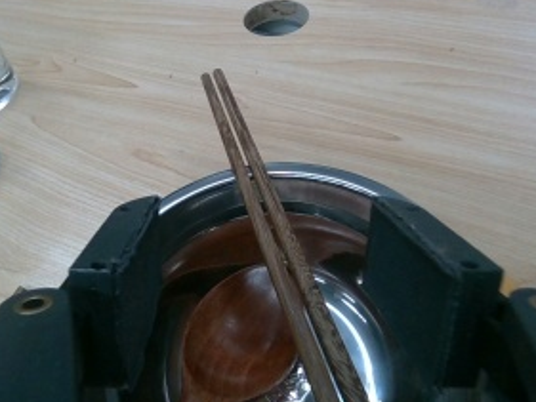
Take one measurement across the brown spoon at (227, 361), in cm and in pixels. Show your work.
Real size: about 3.9 cm
Edge pixels: (196, 309), (250, 399)
Size in the image = sqrt((250 - 196)^2 + (399 - 309)^2) = 105 px
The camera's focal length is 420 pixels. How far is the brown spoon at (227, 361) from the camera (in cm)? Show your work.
Depth = focal length * real size / size in the image = 420 * 3.9 / 105 = 15.6 cm
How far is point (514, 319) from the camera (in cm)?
6.6
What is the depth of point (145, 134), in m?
0.259
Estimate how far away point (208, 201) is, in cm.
16.5
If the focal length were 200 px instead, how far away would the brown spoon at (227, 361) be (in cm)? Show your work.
Depth = focal length * real size / size in the image = 200 * 3.9 / 105 = 7.4 cm
